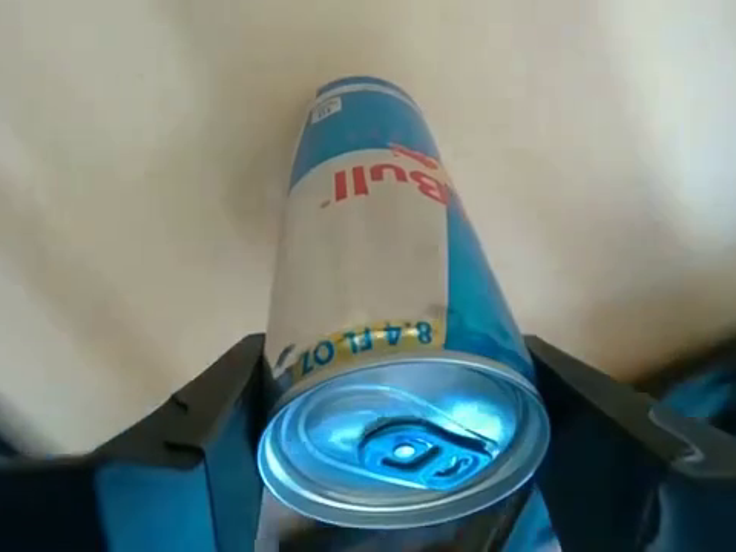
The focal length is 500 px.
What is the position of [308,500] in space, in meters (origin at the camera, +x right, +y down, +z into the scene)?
(-0.010, 0.039, 0.086)

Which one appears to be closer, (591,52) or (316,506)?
(316,506)

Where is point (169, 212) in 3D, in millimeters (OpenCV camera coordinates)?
(-83, -27, 208)

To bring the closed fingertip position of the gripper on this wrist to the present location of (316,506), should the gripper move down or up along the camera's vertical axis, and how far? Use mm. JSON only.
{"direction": "down", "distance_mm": 22}

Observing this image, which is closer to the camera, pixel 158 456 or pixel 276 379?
pixel 158 456

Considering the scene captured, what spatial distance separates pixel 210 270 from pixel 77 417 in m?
0.114

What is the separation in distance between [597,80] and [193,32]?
0.152 m

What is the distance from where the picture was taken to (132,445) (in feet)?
0.198

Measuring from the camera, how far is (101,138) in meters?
0.195

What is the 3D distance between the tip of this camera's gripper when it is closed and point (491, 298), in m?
0.028

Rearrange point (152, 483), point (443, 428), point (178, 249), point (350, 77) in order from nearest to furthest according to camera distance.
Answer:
point (152, 483) < point (443, 428) < point (350, 77) < point (178, 249)

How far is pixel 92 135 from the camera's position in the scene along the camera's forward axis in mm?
194

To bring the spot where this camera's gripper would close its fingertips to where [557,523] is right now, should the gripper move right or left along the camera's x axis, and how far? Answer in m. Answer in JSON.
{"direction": "right", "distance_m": 0.023}

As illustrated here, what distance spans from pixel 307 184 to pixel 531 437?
0.241ft

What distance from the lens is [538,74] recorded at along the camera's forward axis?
0.188 meters

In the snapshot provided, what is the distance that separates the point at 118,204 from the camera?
0.206 meters

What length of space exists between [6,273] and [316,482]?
0.205m

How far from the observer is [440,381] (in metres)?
0.075

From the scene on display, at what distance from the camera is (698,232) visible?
0.707 feet

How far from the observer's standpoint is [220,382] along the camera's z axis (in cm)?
7.8

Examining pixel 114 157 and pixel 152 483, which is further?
pixel 114 157

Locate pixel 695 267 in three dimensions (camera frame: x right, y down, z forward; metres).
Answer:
(0.146, -0.004, 0.222)

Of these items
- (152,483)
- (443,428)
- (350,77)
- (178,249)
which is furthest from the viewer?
(178,249)

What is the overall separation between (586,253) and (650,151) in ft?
0.158

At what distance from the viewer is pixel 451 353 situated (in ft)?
0.241

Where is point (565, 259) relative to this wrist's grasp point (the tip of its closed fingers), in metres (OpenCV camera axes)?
(0.077, -0.025, 0.110)

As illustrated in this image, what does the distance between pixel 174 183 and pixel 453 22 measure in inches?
4.91
